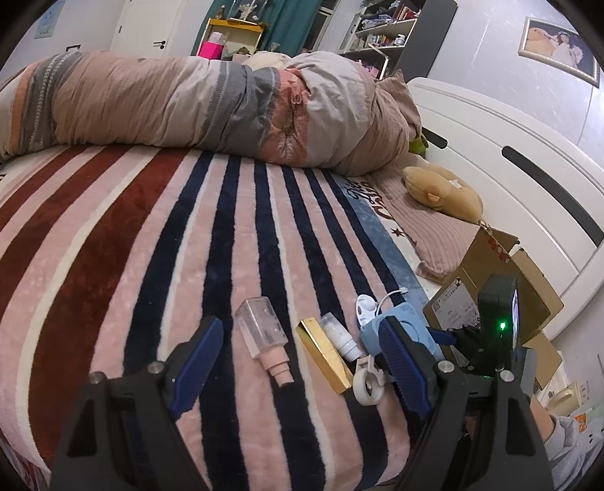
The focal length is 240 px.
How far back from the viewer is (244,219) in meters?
0.37

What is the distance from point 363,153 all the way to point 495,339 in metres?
0.60

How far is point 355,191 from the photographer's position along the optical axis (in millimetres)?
649

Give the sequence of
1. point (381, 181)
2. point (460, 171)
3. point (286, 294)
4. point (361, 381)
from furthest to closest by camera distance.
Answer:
point (460, 171) → point (381, 181) → point (286, 294) → point (361, 381)

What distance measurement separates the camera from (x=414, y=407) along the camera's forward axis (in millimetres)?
62

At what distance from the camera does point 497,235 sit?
0.861 ft

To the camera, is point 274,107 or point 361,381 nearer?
point 361,381

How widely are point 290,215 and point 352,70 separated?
17.32 inches

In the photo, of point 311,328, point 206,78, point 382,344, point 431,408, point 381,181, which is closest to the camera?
point 431,408

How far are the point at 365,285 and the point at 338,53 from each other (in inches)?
112.74

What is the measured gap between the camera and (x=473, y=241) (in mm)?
254

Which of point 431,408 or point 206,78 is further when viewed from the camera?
point 206,78

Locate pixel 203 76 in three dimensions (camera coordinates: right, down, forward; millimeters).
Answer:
(-219, -382, 398)

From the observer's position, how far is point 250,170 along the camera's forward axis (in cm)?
52.9

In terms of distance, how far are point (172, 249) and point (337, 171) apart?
56.4 cm

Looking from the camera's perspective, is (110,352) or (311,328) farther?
(311,328)

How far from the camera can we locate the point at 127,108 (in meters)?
0.34

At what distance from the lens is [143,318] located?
184mm

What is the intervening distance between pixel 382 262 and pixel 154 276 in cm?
36.4

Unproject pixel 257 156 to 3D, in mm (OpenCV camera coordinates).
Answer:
(-116, -232, 575)

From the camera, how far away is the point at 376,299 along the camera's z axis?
1.085 ft

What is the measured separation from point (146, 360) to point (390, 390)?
0.25m

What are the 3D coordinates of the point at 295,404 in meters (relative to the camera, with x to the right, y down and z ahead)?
(-0.006, 0.143, 0.180)
